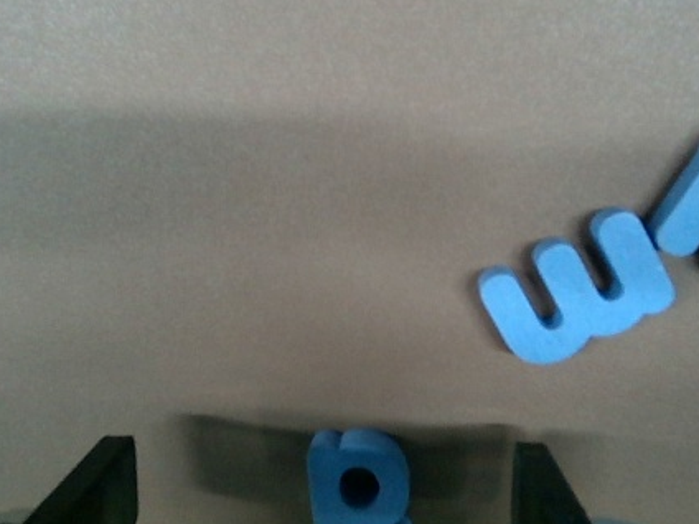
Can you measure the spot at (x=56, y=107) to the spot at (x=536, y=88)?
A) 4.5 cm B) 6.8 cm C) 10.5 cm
C
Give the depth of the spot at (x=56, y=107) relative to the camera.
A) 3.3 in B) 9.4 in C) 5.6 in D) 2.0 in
C
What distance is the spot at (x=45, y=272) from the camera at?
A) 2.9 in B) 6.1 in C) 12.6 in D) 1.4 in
B
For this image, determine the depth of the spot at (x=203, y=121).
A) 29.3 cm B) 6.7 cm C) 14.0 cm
C
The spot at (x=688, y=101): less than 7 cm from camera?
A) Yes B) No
B
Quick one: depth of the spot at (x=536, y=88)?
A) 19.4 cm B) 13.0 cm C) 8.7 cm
B
